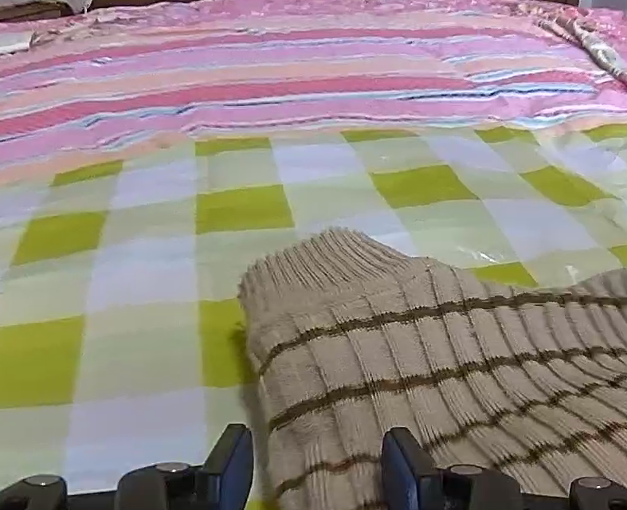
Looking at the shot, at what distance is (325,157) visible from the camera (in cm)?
40.8

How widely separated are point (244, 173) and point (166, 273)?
11.8cm

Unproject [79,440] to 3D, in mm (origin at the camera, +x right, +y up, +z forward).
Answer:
(-91, -70, 209)

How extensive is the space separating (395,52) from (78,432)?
586mm

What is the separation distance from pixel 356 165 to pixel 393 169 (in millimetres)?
25

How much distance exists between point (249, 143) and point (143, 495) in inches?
14.47

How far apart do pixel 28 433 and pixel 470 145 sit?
0.355m

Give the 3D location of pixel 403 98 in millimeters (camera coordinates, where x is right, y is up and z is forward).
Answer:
(83, 146, 532)

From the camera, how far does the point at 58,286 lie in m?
0.291

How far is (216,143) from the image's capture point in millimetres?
438

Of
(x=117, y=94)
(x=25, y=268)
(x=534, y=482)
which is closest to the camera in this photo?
(x=534, y=482)

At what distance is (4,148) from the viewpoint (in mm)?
481

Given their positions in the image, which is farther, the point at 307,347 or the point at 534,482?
the point at 307,347

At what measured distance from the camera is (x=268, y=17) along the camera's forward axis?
2.711ft

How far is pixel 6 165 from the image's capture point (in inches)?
17.56

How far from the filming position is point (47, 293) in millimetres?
286

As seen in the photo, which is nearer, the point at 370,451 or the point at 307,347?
the point at 370,451

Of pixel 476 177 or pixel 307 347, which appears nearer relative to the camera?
pixel 307 347

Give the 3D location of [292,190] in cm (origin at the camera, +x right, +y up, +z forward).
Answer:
(-1.3, 4.1, 36.9)

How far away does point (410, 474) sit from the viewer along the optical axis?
0.353ft

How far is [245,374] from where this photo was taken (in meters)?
0.239

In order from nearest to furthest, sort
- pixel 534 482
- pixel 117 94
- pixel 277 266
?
pixel 534 482, pixel 277 266, pixel 117 94

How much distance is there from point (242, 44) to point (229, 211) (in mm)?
429
